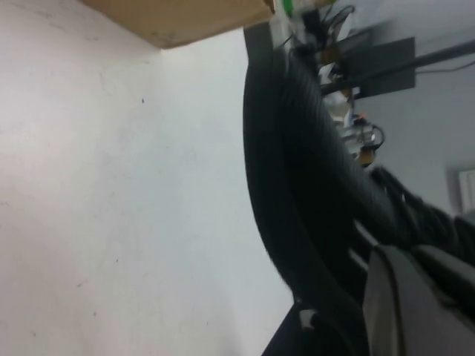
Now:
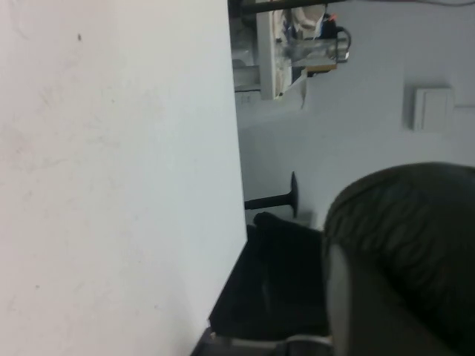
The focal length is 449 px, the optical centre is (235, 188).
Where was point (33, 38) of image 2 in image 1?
[114, 95]
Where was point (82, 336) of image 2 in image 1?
[153, 312]
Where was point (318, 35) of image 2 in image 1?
[348, 126]
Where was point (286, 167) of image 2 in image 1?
hidden
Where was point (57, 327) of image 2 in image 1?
[134, 295]
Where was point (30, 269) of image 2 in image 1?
[115, 244]
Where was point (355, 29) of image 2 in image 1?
[386, 125]
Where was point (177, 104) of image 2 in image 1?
[217, 161]
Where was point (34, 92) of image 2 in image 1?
[116, 128]
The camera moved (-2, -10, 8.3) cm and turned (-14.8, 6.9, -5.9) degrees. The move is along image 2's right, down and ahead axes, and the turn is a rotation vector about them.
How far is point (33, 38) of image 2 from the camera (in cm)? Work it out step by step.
Match in image 1: (114, 95)
Lens distortion: small
Without the rotation = (114, 95) rotated by (14.8, -6.9, 5.9) degrees = (56, -60)
Parallax in y = -60 - 38 = -98 px
Pixels from centre = -60 - 188 = -248 px
Depth = (focal length * move down - pixels from centre * move ahead) / parallax = (449 * (-10) - (-248) * 8.3) / (-98) = (-4490 - (-2058.4)) / (-98) = -2431.6 / (-98) = 24.8 cm
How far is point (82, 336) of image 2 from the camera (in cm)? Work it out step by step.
Match in image 1: (153, 312)
Lens distortion: small
Without the rotation = (153, 312) rotated by (14.8, -6.9, 5.9) degrees = (93, 183)
Parallax in y = 183 - 336 = -153 px
Pixels from centre = 183 - 188 = -5 px
Depth = (focal length * move down - pixels from centre * move ahead) / parallax = (449 * (-10) - (-5) * 8.3) / (-153) = (-4490 - (-41.5)) / (-153) = -4448.5 / (-153) = 29.1 cm
